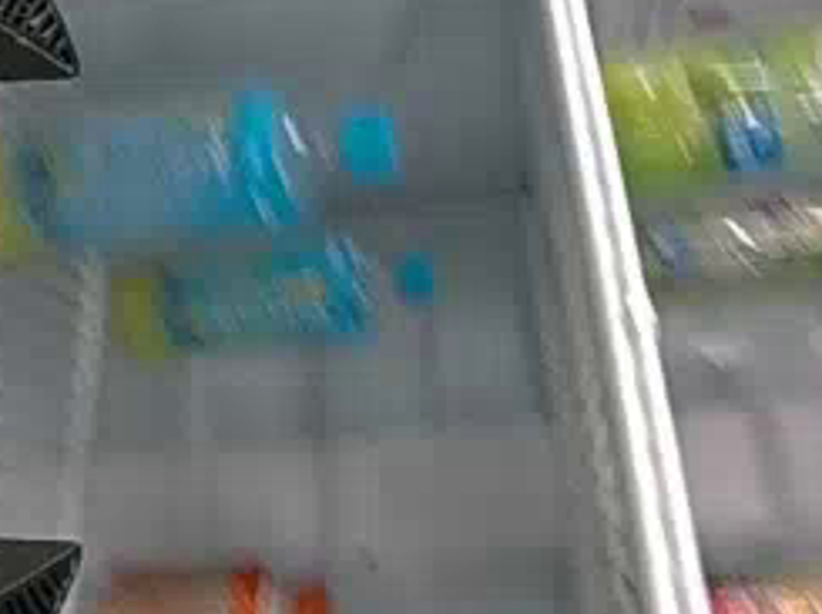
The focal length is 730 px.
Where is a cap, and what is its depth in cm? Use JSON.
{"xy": [367, 129], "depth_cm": 31.6}
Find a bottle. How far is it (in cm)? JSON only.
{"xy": [115, 186], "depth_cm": 31.6}
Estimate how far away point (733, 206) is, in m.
0.387
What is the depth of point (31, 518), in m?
0.383
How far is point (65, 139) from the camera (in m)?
0.328
